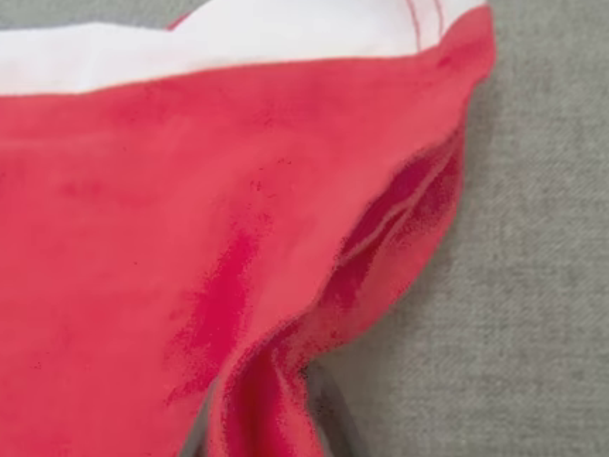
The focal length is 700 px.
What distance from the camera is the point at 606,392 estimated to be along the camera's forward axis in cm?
11.3

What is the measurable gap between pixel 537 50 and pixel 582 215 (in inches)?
1.97

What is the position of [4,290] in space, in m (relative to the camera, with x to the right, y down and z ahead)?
(-0.061, 0.013, 0.142)

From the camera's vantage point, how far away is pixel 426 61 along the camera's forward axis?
15.4 cm

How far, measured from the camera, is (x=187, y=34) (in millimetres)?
171

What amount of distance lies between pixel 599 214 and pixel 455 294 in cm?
3.2

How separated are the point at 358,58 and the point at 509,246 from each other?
5.2cm

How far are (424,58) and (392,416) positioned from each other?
3.01 inches

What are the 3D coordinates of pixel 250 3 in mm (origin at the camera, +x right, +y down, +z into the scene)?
(-12, -50, 169)

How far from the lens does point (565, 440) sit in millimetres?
109

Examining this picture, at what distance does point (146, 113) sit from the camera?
0.164 meters

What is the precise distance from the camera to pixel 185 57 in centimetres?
16.7

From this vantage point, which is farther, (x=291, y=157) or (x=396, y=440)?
(x=291, y=157)

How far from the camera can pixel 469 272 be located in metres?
0.135

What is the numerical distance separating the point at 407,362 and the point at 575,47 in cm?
8.8

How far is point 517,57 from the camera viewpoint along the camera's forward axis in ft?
0.558

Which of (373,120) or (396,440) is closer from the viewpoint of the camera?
(396,440)

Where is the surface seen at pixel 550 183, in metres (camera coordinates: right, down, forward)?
(0.050, -0.009, 0.144)

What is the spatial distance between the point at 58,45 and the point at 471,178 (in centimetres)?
10.5

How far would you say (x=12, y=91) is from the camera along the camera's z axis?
0.178 meters
